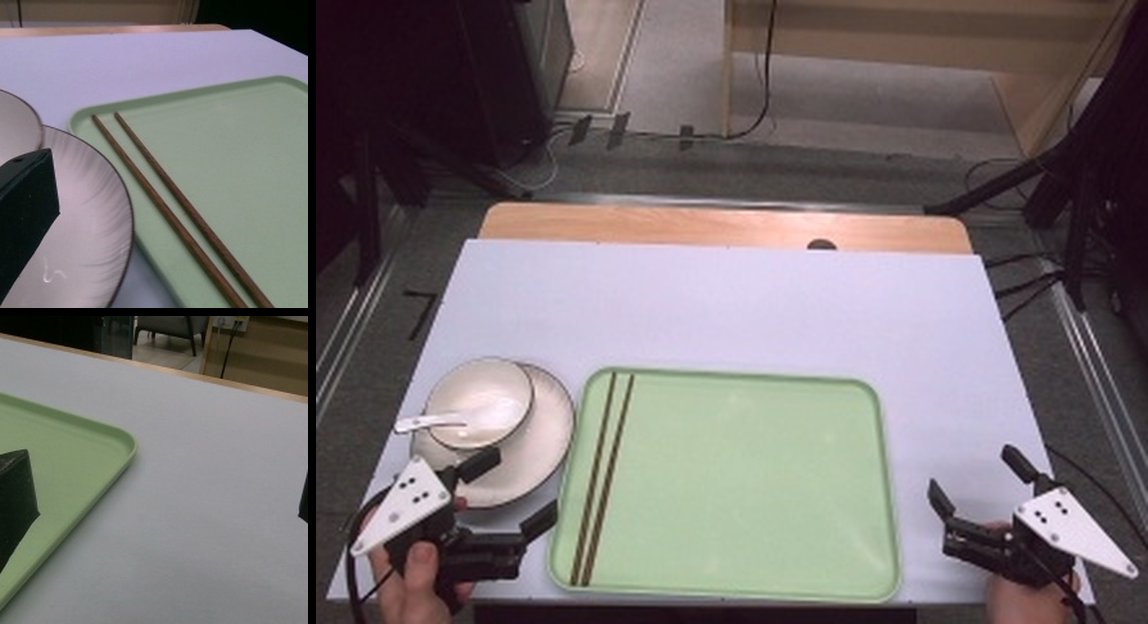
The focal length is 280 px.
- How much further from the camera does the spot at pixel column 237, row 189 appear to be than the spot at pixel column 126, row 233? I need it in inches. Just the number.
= 3.2
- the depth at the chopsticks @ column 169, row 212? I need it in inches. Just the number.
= 7.9
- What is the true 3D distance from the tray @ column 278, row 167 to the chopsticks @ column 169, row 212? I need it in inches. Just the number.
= 5.2
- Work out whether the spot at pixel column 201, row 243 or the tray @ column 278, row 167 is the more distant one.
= tray @ column 278, row 167
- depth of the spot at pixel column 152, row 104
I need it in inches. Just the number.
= 12.3
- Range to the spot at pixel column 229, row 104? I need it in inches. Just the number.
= 13.8
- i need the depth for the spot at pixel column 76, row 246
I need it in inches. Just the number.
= 6.6
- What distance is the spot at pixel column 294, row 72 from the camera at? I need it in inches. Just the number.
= 19.6
